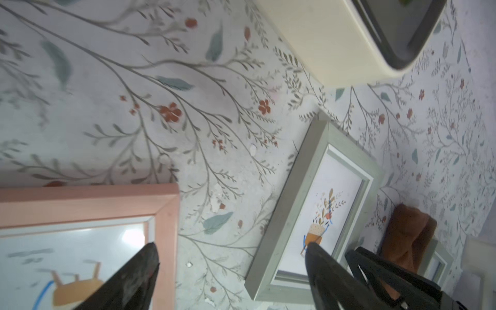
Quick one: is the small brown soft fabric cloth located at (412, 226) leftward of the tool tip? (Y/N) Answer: N
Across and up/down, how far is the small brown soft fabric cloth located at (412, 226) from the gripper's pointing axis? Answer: The gripper should go 28.8 centimetres to the right and 14.0 centimetres down.
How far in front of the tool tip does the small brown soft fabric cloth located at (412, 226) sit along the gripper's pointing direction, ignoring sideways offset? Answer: 13.9 centimetres in the pointing direction.
